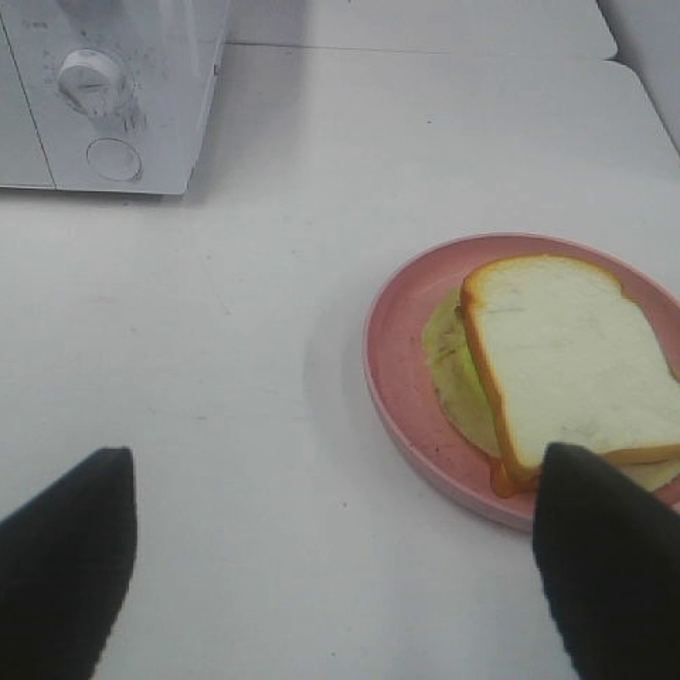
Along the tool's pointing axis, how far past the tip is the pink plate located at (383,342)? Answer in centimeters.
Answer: 30 centimeters in the pointing direction.
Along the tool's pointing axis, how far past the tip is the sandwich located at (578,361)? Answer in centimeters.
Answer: 24 centimeters in the pointing direction.
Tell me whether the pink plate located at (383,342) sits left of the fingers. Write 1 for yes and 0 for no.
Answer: 0
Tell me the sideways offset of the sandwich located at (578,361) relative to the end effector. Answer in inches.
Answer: 5 inches to the right, more or less.
